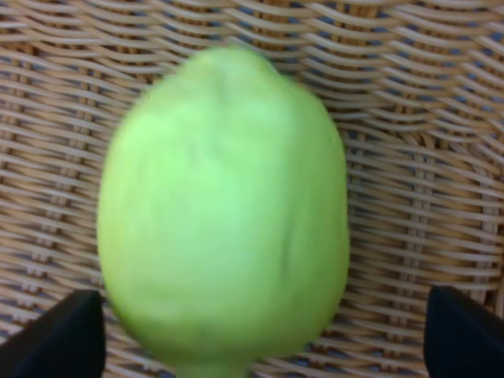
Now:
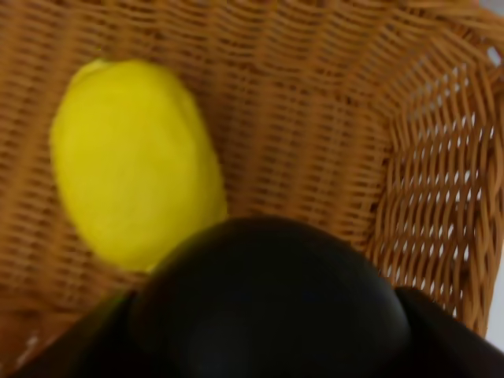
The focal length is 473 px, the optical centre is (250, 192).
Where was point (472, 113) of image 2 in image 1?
out of view
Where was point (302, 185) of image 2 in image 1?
[379, 268]
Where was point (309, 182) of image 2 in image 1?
[389, 263]
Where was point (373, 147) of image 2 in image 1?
[482, 208]
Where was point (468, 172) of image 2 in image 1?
out of view
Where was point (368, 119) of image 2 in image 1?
[469, 167]
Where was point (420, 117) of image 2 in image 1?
out of view
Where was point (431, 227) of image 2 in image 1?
out of view
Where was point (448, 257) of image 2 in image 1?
out of view
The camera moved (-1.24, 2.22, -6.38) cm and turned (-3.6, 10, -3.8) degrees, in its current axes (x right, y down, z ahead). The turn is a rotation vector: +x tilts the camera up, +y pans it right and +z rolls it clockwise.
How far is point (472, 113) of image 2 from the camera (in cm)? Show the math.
Match in image 1: out of view, so can't triangulate
Depth by eye ≈ 21.1 cm
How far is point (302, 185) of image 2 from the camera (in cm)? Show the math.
Match in image 1: (379, 268)
Lens distortion: small
Without the rotation = (379, 268) rotated by (3.6, -10, 3.8) degrees = (289, 241)
Parallax in y = 241 − 185 = 56 px
Pixels from centre = 241 − 192 = 49 px
Depth = (focal length × move down − pixels from centre × move ahead) / parallax = (473 × 2.22 − 49 × (-6.38)) / 56 = (1050.06 − (-312.62)) / 56 = 1362.68 / 56 = 24.3 cm
